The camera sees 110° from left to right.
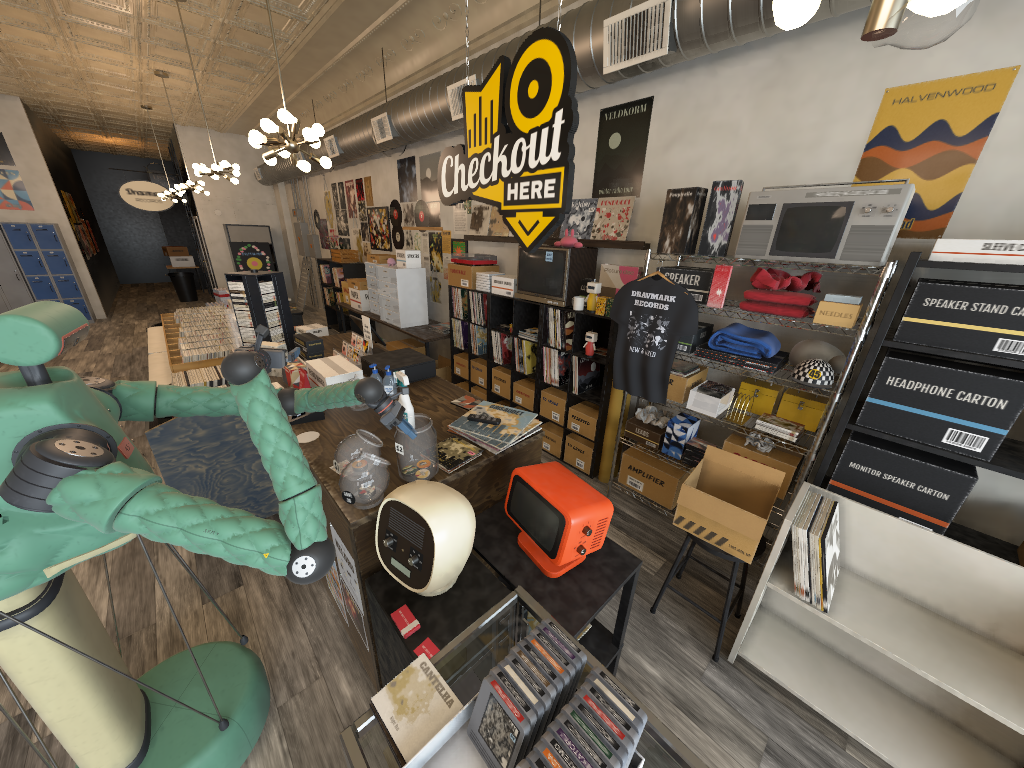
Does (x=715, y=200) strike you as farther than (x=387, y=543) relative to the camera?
Yes

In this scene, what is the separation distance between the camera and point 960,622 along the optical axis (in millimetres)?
1365

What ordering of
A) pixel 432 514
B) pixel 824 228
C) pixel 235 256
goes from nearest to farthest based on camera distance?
1. pixel 432 514
2. pixel 824 228
3. pixel 235 256

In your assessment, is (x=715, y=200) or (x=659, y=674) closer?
(x=659, y=674)

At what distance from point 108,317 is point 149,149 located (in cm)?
592.6

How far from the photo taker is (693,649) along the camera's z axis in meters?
1.779

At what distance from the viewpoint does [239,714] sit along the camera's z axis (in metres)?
1.325

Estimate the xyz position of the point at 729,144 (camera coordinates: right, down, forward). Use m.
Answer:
(1.274, -1.402, 2.112)

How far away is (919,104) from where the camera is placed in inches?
62.36

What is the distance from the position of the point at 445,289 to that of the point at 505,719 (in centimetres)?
445.0

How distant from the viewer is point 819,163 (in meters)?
1.857

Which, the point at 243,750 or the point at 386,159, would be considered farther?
the point at 386,159

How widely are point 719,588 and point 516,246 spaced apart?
10.308 ft

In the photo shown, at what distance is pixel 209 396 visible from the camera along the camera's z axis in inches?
49.60

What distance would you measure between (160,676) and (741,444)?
115.51 inches

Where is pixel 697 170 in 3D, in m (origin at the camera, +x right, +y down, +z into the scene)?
(1.163, -1.339, 2.262)

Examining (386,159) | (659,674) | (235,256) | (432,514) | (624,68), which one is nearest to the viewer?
(432,514)

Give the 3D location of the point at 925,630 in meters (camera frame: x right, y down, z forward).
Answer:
(1.538, 0.917, 1.342)

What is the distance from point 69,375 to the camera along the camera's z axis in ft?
3.047

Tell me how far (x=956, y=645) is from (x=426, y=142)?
17.679ft

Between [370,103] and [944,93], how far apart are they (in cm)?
556.4

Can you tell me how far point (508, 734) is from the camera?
623 millimetres

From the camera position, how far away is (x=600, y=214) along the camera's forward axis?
2.776 meters
